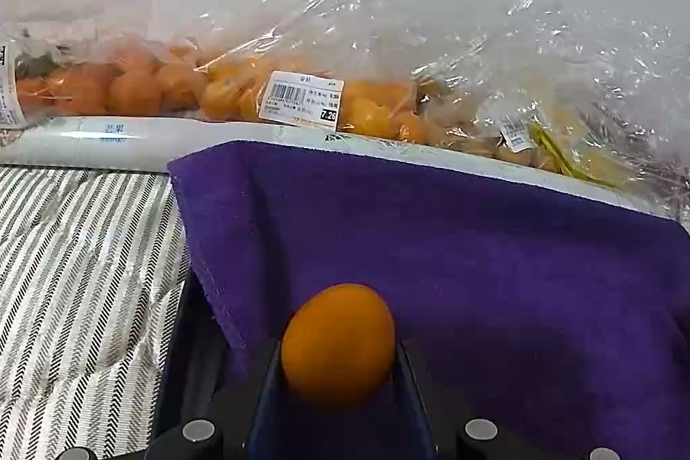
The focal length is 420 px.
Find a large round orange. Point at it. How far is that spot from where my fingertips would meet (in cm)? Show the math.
Where the fingertips would meet: pixel (337, 353), depth: about 13.1 cm
Large round orange: pixel (338, 341), depth: about 10.5 cm
Ahead = object depth - fingertip depth = 10.5 - 13.1 = -2.6 cm
Right of the fingertips: about 0.0 cm
Down from the fingertips: about -1.0 cm
Distance = sqrt(ahead^2 + right^2 + down^2) = sqrt((-2.6)^2 + 0.0^2 + (-1.0)^2) = 2.8 cm
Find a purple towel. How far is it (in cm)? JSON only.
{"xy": [558, 307], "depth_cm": 20.3}
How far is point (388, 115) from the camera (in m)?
0.274
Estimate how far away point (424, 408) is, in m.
0.086
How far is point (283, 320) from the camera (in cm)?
16.5
